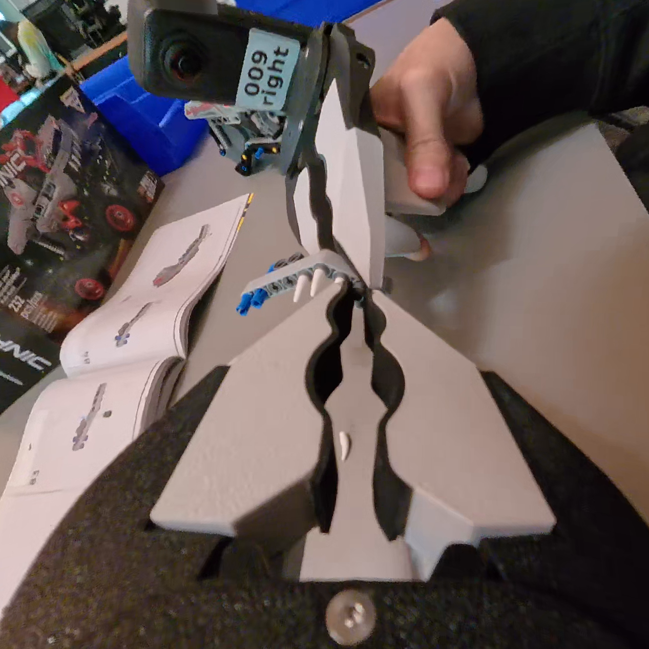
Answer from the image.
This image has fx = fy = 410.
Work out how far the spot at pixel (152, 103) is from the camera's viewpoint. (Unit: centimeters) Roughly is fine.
Around 71 centimeters.
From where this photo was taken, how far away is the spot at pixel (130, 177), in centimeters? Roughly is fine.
Around 50 centimeters.
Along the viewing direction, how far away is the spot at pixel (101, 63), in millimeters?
Around 3020 millimeters.
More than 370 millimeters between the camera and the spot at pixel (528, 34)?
No.
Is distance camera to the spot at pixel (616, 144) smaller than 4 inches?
No.
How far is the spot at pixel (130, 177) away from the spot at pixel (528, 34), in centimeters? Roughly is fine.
Around 43 centimeters.
